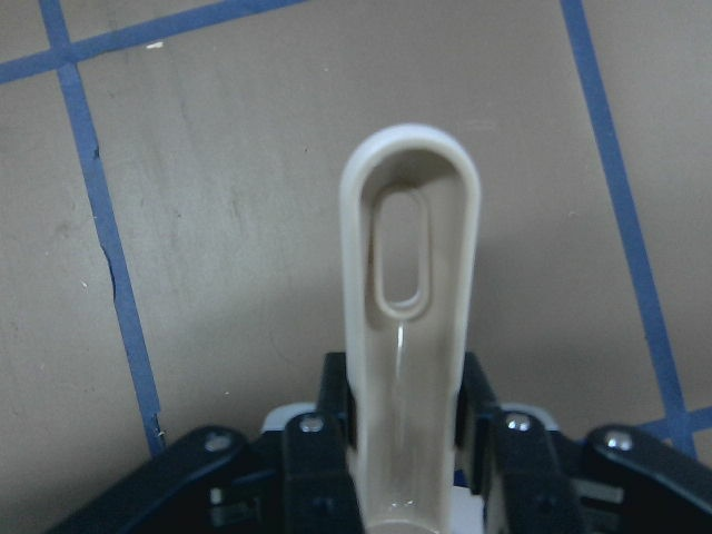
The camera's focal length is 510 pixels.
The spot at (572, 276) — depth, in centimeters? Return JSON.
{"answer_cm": 24.0}

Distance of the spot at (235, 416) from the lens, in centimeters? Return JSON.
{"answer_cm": 24.1}

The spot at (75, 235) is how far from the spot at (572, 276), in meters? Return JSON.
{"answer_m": 0.238}

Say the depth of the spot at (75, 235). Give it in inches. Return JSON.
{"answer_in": 9.8}

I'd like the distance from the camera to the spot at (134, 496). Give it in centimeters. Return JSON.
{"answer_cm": 8.8}

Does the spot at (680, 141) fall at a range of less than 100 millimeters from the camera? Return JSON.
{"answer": false}

